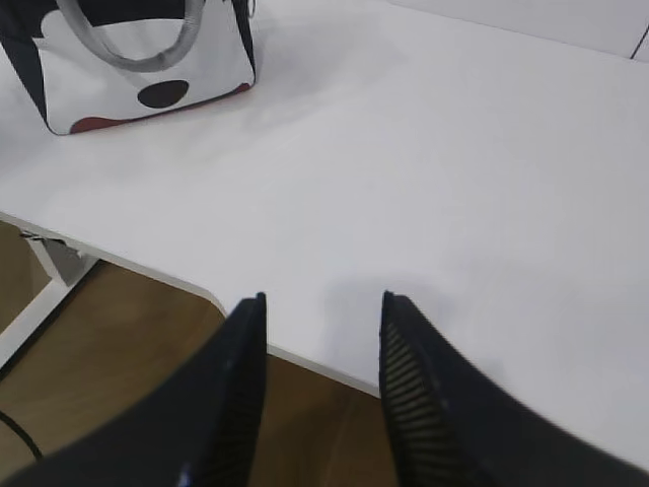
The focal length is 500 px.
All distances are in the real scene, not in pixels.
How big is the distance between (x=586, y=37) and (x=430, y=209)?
15.92 inches

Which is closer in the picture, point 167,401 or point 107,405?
point 167,401

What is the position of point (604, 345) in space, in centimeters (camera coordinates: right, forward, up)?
(21.8, 39.4, -9.5)

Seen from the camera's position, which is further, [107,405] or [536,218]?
[107,405]

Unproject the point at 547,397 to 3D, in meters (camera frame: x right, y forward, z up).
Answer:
(0.160, 0.365, -0.125)

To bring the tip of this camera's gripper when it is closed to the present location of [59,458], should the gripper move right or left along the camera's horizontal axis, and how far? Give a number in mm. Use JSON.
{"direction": "left", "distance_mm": 32}

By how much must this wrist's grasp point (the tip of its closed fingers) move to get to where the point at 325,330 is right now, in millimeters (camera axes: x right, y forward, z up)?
(0, 269, -57)

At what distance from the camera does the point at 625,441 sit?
346mm

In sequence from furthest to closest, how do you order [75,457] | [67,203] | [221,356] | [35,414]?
1. [35,414]
2. [67,203]
3. [221,356]
4. [75,457]

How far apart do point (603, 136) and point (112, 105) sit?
0.53 metres

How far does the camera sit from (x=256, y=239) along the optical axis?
0.45 metres

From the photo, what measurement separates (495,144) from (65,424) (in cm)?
107.8

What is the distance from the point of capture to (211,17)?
50.1 cm

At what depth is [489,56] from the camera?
66.7 centimetres

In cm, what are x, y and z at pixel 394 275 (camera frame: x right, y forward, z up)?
(5.9, 42.8, -4.4)

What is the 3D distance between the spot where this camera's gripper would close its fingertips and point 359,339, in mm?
274

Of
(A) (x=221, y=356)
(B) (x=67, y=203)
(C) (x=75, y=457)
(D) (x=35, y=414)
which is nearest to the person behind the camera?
(C) (x=75, y=457)

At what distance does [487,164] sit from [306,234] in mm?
215

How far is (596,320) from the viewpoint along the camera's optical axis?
409mm

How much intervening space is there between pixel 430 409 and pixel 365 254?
14.36 inches

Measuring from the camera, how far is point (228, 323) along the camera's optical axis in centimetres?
10.2

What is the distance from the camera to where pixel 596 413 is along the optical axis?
0.36m

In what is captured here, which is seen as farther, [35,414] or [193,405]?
[35,414]

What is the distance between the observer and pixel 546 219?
0.48 m

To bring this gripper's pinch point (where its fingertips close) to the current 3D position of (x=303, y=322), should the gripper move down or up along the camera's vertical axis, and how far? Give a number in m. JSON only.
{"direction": "down", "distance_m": 0.052}

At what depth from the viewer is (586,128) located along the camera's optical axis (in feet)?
1.89

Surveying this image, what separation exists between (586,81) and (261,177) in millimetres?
443
